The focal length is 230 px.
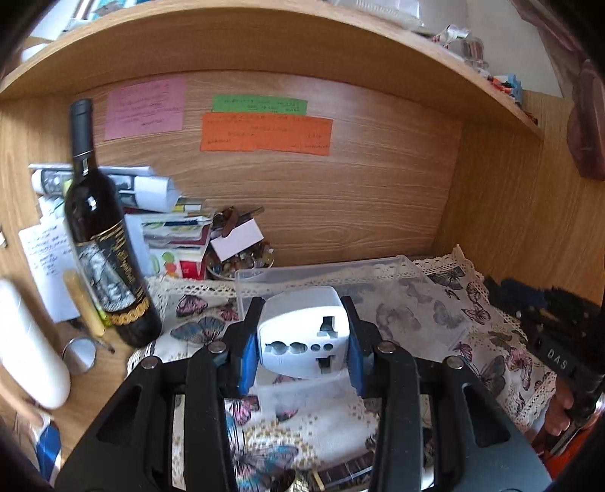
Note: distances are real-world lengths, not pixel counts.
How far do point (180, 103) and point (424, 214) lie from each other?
52.4 centimetres

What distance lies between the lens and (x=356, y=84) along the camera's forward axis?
303 millimetres

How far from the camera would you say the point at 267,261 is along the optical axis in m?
0.350

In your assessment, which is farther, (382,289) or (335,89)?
(382,289)

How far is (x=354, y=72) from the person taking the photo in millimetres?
232

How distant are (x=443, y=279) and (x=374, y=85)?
38.8 centimetres

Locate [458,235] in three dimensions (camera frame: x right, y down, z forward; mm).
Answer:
(352, -21, 441)

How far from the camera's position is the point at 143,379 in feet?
0.168

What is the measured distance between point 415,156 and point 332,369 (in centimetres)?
44.0

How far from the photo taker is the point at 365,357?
2.75 inches

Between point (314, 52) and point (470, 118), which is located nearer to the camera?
point (314, 52)

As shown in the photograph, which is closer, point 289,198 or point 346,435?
point 346,435

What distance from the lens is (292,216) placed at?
1.330ft

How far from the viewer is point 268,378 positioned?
0.719 ft

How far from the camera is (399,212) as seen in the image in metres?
0.458

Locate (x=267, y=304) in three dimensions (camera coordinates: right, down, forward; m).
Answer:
(-0.015, 0.026, 0.099)

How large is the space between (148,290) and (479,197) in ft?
1.957
